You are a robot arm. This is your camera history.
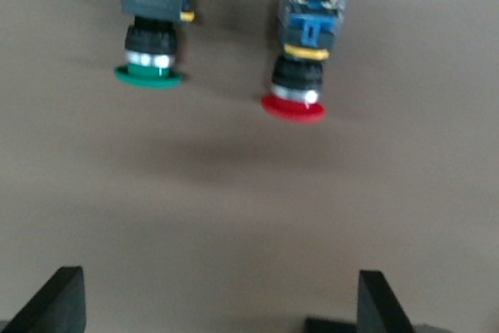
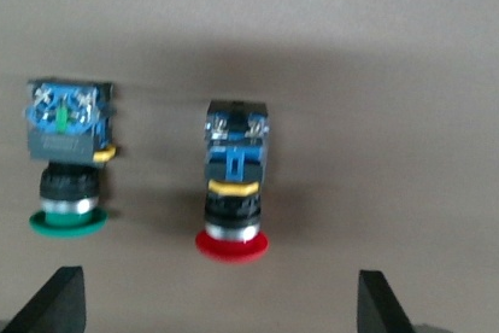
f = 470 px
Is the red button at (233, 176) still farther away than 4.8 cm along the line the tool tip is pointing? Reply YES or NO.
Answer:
YES.
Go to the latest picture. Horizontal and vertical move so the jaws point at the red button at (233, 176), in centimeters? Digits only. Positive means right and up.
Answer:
0.0, 2.2
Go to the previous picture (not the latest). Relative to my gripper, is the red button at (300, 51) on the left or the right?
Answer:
right
